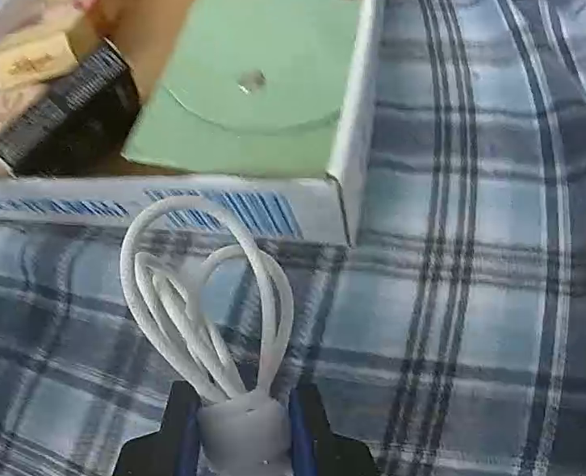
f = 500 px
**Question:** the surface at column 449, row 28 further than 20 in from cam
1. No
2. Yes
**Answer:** 1. No

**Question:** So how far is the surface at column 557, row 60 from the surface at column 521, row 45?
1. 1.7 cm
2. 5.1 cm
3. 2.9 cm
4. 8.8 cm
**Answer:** 1. 1.7 cm

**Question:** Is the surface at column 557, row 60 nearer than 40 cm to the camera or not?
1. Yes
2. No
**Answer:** 1. Yes

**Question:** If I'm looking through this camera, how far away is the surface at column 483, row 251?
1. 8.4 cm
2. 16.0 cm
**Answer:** 2. 16.0 cm

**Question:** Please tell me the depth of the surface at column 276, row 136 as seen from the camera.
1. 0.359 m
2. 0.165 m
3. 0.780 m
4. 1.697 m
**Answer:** 2. 0.165 m

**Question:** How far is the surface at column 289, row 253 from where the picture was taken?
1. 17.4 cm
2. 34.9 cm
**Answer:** 1. 17.4 cm

